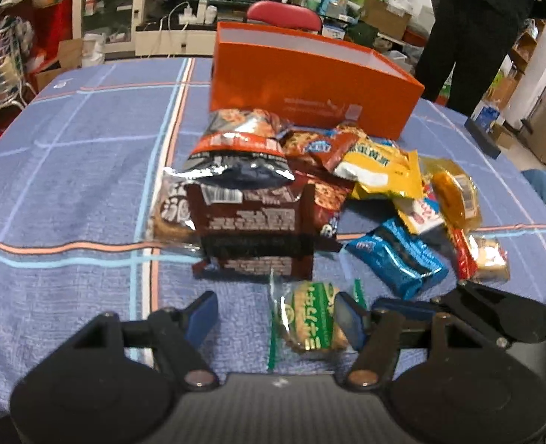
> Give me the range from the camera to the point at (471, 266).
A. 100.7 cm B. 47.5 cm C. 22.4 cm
C. 22.4 cm
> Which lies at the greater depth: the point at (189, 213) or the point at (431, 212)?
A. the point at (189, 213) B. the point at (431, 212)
B. the point at (431, 212)
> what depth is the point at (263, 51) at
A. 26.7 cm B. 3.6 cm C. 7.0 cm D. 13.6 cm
A. 26.7 cm
